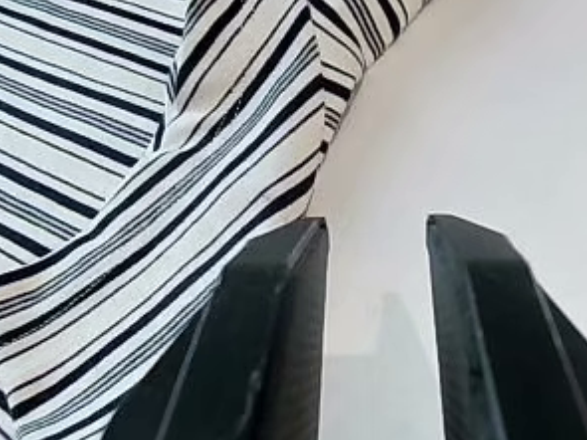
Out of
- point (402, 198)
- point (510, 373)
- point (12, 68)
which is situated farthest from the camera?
point (12, 68)

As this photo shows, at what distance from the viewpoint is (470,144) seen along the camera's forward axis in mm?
170

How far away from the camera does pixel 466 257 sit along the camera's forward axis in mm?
75

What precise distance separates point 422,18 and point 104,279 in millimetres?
129

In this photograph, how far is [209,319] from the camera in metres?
0.071

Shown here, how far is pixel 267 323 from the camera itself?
2.71 inches

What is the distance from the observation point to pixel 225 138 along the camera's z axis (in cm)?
18.5

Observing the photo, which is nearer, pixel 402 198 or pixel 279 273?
pixel 279 273

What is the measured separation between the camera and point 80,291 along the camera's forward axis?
0.600 ft

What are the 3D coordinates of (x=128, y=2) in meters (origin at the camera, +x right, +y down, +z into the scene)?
(-0.064, -0.086, 0.247)

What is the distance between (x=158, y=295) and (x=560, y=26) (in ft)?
0.475

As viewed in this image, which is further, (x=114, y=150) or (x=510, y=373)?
(x=114, y=150)

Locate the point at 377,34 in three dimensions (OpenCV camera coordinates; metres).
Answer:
(0.027, -0.060, 0.191)

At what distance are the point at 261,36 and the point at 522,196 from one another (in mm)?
92

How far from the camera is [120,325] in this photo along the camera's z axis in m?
0.171

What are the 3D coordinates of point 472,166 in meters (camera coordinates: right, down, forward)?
(0.051, -0.015, 0.167)

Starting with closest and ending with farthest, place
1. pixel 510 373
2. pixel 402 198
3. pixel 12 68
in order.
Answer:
pixel 510 373, pixel 402 198, pixel 12 68

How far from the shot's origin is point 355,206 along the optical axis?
174 mm

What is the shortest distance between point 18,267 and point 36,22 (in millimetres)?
115

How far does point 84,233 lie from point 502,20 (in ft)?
0.482

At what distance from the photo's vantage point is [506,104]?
0.566ft
